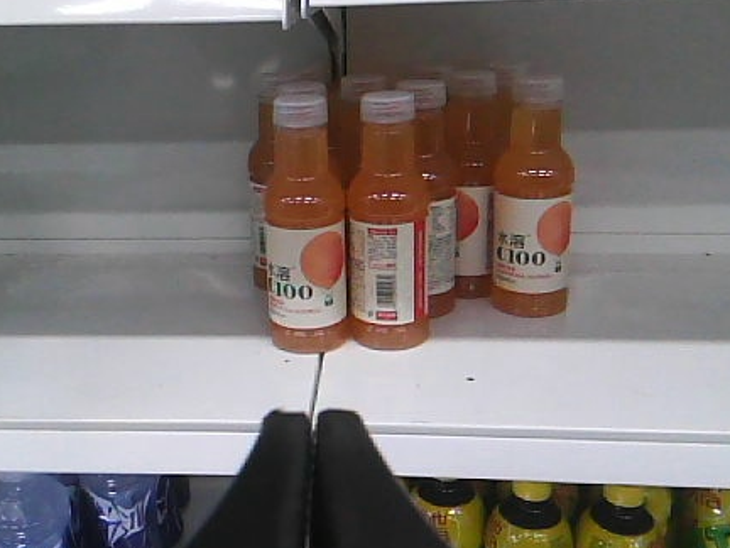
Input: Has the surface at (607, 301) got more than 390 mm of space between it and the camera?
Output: Yes.
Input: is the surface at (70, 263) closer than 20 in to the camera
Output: No.
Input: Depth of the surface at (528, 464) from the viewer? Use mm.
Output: 556 mm.
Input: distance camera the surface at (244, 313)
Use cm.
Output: 73.6 cm.
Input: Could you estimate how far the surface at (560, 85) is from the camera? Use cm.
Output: 66.8 cm.
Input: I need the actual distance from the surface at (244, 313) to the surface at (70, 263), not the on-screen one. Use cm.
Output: 23.8 cm.
